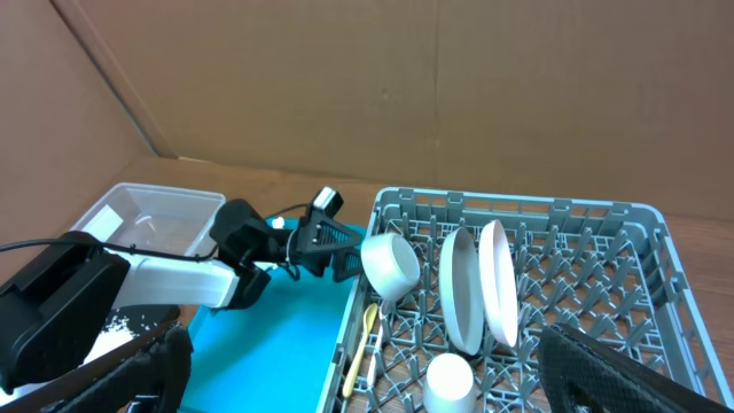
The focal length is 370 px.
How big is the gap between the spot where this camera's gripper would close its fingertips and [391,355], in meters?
0.56

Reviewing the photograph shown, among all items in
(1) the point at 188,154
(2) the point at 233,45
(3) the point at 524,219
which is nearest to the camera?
(3) the point at 524,219

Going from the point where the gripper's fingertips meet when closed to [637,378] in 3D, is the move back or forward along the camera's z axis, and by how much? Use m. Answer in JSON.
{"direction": "back", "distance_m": 0.031}

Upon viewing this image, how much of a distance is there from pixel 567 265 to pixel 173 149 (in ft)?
3.52

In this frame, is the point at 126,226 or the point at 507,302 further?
the point at 126,226

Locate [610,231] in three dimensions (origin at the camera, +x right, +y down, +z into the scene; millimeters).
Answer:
(453, 49, 676)

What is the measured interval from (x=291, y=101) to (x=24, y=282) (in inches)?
22.61

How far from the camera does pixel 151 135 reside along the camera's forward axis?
1105 mm

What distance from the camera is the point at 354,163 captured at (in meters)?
0.90

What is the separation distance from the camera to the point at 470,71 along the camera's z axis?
0.64m

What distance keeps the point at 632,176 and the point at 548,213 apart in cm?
17.6

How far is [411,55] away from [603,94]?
322 mm

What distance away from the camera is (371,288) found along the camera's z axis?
65.8 centimetres

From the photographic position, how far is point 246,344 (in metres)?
0.67

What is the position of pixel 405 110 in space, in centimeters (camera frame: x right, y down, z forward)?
(8.4, -18.7, 74.3)

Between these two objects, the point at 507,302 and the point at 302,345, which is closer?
the point at 507,302

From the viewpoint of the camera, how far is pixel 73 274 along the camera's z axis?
361 millimetres

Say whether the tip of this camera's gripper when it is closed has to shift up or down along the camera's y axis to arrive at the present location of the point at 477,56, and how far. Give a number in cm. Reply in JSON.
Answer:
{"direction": "up", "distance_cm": 28.1}

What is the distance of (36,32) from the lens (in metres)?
0.85

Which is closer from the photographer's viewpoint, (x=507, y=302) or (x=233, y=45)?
(x=507, y=302)

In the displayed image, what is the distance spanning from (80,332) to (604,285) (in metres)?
0.74

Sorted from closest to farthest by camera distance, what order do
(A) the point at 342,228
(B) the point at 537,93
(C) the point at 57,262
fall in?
(C) the point at 57,262
(A) the point at 342,228
(B) the point at 537,93

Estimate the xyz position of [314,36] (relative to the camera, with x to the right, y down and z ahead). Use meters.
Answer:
(-0.090, -0.311, 0.685)

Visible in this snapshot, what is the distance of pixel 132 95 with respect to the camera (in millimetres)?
997

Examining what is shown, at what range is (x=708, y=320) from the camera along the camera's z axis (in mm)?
586

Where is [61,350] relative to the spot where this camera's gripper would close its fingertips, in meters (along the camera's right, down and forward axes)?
(-0.283, 0.102, 0.251)

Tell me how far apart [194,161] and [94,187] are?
0.888 ft
